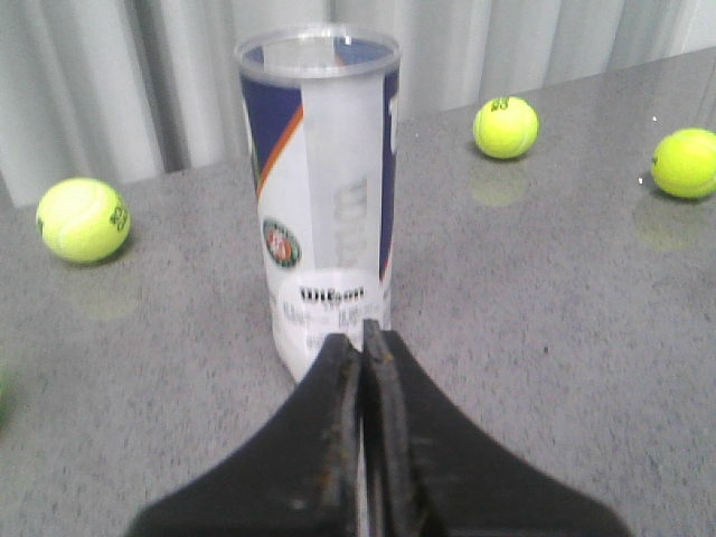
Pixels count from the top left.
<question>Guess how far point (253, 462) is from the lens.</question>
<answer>68 mm.</answer>
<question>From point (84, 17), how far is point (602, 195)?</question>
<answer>498 mm.</answer>
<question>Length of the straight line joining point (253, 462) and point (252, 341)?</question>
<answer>322 mm.</answer>
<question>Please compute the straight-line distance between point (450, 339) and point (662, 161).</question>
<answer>300 mm.</answer>
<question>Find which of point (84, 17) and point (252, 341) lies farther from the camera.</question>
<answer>Point (84, 17).</answer>
